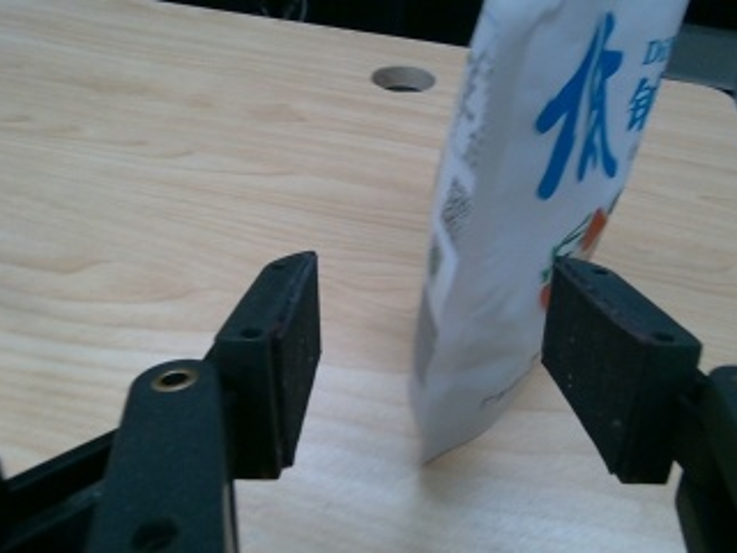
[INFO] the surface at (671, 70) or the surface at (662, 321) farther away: The surface at (671, 70)
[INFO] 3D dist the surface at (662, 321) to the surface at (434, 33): 170.5 cm
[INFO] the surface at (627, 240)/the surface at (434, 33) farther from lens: The surface at (434, 33)
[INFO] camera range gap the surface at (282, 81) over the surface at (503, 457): 20.8 cm
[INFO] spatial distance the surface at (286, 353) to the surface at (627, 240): 22.8 cm
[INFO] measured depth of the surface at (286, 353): 7.7 cm
